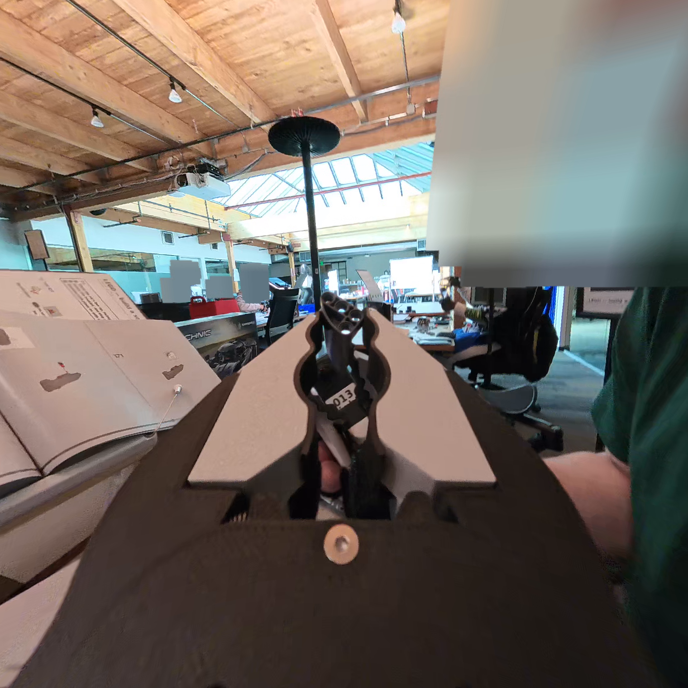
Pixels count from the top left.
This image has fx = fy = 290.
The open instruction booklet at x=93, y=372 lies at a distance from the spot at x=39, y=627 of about 9.9 in.
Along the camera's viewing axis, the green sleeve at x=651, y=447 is 9.6 in out.
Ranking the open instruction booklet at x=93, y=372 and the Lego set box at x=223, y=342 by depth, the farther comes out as the Lego set box.
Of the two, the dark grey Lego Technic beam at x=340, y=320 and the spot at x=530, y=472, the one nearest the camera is the spot at x=530, y=472.
